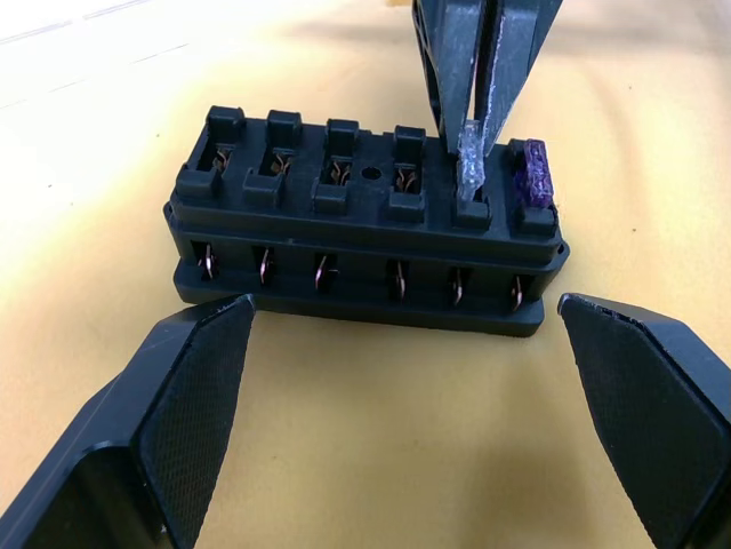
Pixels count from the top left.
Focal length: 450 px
The z-distance from the camera to point (x=535, y=466) is 9.8 centimetres.
Point (x=544, y=192) has a depth from the camera of 10.1 centimetres.
Between point (x=376, y=493) and point (x=378, y=146), the lens is nearest to point (x=376, y=493).
When point (x=691, y=279) and point (x=438, y=406) are compared by distance to the camera, the closer is point (x=438, y=406).
The segment joining point (x=376, y=493) and point (x=535, y=466) has a length of 3.5 centimetres.
Measured from the camera, point (x=648, y=241) is 13.6 centimetres away.
